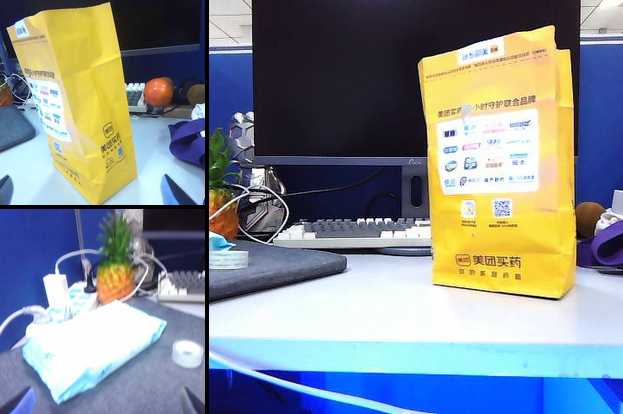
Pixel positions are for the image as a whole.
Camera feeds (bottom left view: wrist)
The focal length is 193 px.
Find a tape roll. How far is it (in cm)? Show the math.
Position in the image: (188, 354)
Edge pixels: (172, 351), (202, 357)
Size in the image = sqrt((202 - 172)^2 + (357 - 351)^2) = 31 px
Actual size: about 4.5 cm
Depth = focal length * actual size / size in the image = 193 * 4.5 / 31 = 28.0 cm
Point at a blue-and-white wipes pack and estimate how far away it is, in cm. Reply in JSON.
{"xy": [91, 347], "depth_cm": 26.9}
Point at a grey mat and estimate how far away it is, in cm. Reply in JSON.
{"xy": [164, 371], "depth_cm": 28.3}
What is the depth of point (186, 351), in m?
0.309
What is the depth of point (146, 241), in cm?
54.9
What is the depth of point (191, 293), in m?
0.515
